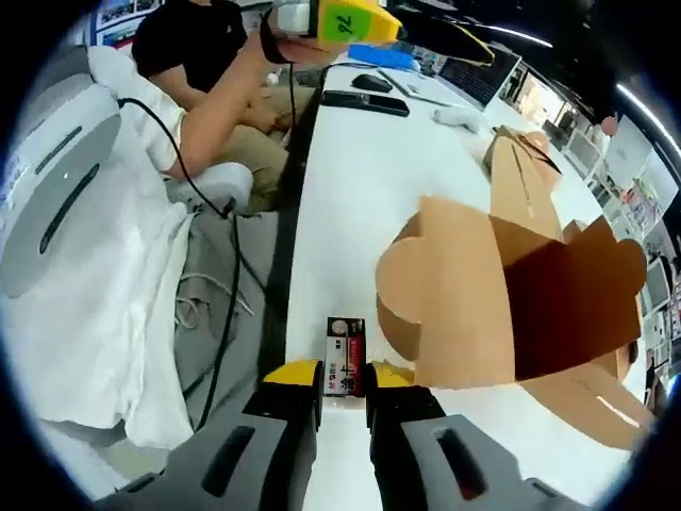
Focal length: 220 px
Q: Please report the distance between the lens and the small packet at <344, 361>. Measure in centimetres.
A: The camera is 11.1cm from the small packet at <344, 361>.
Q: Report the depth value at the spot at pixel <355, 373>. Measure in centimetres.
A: The spot at pixel <355, 373> sits about 10.7cm away.
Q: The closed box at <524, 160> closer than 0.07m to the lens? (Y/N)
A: N
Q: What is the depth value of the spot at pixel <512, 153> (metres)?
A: That's 0.132m.
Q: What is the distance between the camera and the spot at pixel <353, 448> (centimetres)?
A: 10.8cm.
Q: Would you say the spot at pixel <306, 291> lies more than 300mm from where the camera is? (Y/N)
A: N
